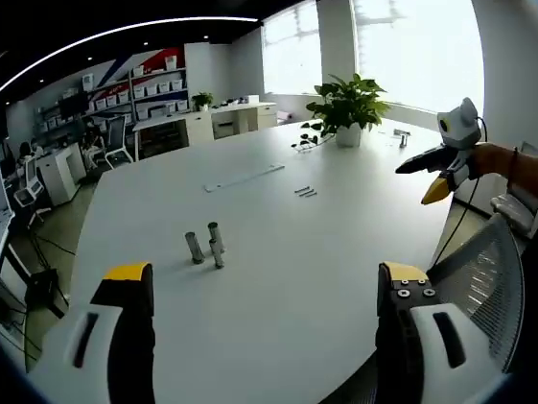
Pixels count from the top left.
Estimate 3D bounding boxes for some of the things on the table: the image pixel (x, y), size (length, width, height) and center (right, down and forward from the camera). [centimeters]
metal cylinder: [198, 257], [2.1, 1.3, 6.4], [-13.4, 9.0, 35.1] cm

